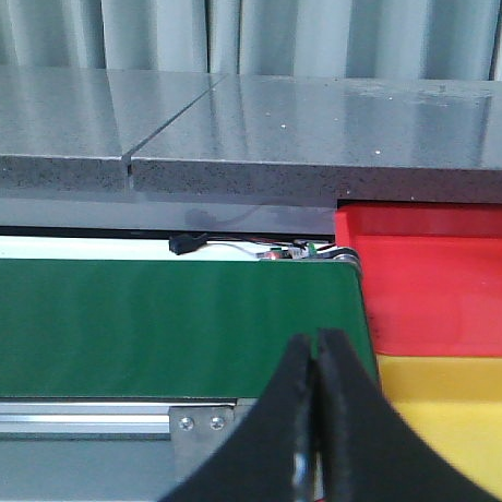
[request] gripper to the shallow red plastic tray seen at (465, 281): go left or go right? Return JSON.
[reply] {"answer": "right"}
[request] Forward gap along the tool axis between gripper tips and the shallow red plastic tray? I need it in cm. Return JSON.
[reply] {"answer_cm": 37.4}
